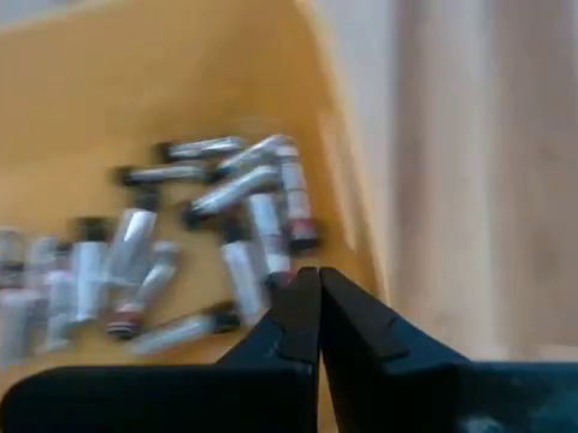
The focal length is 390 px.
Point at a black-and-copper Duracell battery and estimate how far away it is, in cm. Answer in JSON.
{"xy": [214, 320], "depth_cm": 17.3}
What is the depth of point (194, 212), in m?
0.188
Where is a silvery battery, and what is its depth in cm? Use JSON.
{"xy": [212, 148], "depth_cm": 19.3}
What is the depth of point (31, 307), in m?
0.191
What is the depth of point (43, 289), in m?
0.193
